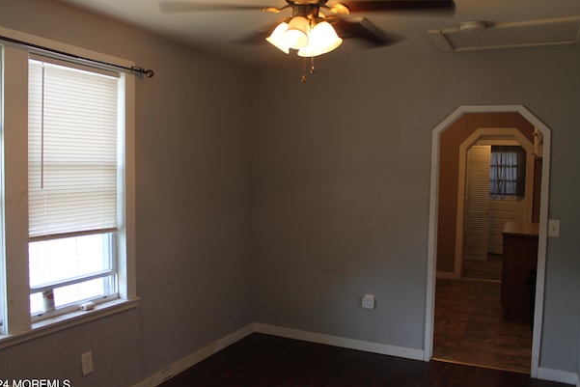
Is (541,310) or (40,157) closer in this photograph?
(40,157)

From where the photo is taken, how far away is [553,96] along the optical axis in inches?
138

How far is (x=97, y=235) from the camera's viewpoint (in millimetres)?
3014

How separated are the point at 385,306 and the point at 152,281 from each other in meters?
1.89

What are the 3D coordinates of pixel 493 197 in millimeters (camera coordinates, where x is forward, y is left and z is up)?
(9315, -3828, -73)

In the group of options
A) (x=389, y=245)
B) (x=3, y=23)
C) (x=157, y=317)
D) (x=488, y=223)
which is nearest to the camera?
(x=3, y=23)

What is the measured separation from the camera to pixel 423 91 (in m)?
3.87

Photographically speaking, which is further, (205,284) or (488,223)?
(488,223)

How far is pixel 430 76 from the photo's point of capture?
3838mm

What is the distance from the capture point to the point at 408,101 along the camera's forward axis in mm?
3915

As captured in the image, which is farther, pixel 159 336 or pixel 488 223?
pixel 488 223

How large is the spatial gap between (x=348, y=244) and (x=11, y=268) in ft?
8.39

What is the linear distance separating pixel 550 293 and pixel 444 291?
2763 millimetres

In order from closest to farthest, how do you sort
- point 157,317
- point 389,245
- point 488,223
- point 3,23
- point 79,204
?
point 3,23 → point 79,204 → point 157,317 → point 389,245 → point 488,223

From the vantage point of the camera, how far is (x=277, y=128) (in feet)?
14.4

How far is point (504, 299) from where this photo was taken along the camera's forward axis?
510 centimetres

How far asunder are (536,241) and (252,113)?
3089 millimetres

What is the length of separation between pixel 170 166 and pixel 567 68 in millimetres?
2866

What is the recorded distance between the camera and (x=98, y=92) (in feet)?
9.59

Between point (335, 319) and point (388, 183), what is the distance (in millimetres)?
1258

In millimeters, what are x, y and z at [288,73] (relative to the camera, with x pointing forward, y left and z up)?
(4325, 18, 1049)

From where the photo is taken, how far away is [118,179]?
3.07 metres

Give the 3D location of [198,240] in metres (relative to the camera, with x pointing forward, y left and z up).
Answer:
(3.79, 0.71, -0.37)
